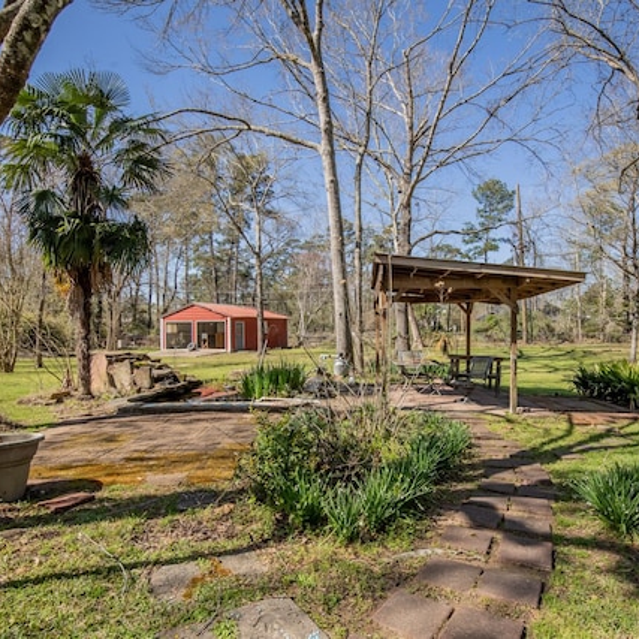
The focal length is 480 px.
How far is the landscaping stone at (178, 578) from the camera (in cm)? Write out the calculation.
Endpoints: (149, 581), (201, 573)
Real size ≈ 25.9 cm
Apparent size = √((201 - 149)² + (581 - 573)²) = 53 px
Depth = focal length × real size / apparent size = 480 × 25.9 / 53 = 234.6 cm
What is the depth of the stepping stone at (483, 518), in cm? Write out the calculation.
Endpoints: (458, 513), (501, 519)
Real size ≈ 29.1 cm
Apparent size = √((501 - 458)² + (519 - 513)²) = 43 px
Depth = focal length × real size / apparent size = 480 × 29.1 / 43 = 324.8 cm
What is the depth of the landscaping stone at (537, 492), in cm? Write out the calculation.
Endpoints: (516, 489), (554, 493)
Real size ≈ 29.9 cm
Apparent size = √((554 - 516)² + (493 - 489)²) = 38 px
Depth = focal length × real size / apparent size = 480 × 29.9 / 38 = 377.7 cm
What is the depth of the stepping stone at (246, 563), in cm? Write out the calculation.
Endpoints: (222, 567), (268, 560)
Real size ≈ 24.6 cm
Apparent size = √((268 - 222)² + (567 - 560)²) = 47 px
Depth = focal length × real size / apparent size = 480 × 24.6 / 47 = 251.2 cm
